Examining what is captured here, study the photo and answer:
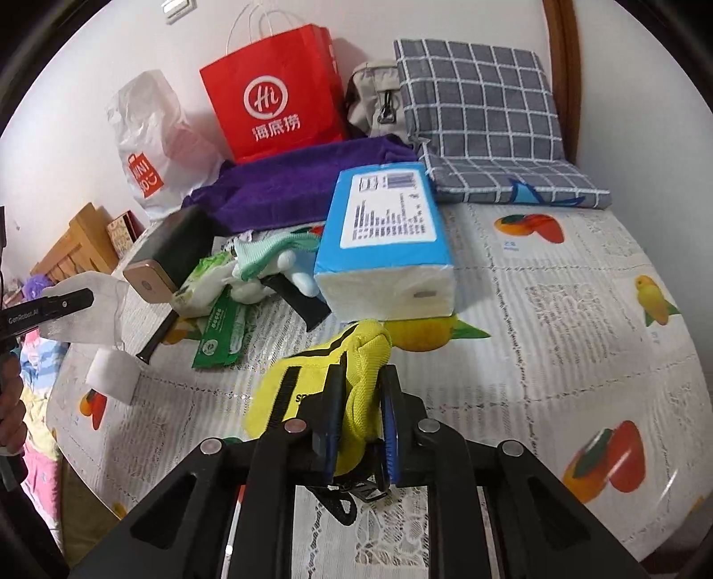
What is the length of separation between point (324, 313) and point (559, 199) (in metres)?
0.31

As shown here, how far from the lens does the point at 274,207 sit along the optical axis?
304 mm

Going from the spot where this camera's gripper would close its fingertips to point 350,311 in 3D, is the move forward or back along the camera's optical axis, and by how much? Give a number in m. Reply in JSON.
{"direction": "forward", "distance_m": 0.069}

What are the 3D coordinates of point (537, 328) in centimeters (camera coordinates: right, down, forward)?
(12.9, 1.9, 17.3)

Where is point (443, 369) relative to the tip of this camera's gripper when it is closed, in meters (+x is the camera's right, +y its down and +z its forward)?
(0.052, 0.006, 0.041)

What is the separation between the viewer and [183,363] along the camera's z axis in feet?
0.69

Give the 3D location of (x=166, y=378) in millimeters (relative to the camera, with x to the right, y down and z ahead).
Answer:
(-183, 70, 203)

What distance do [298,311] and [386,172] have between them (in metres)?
0.15

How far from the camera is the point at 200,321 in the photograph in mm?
243

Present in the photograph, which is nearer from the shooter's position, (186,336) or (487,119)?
(186,336)

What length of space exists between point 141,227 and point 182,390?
2.871 ft

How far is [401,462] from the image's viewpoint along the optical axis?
6.3 cm

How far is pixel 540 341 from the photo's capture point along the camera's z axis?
165 mm

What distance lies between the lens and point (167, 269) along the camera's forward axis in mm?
255

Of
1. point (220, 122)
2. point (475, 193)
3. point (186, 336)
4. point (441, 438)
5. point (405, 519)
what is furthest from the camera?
point (220, 122)

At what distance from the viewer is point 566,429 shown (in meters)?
0.12

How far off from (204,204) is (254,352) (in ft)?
1.10

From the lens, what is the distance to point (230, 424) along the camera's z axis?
169 mm

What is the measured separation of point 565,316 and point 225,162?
1.987ft

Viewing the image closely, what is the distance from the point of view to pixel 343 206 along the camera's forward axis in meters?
0.21

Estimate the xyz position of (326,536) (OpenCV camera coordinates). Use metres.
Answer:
(-0.020, 0.131, 0.112)

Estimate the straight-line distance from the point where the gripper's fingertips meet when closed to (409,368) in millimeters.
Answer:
55

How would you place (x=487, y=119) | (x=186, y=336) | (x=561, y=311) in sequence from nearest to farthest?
(x=561, y=311) → (x=186, y=336) → (x=487, y=119)

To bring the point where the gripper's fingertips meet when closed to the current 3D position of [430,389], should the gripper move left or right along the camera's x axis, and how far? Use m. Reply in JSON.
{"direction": "right", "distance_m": 0.042}

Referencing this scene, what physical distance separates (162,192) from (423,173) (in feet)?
1.66

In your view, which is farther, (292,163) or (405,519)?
(292,163)

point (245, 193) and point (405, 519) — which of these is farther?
point (245, 193)
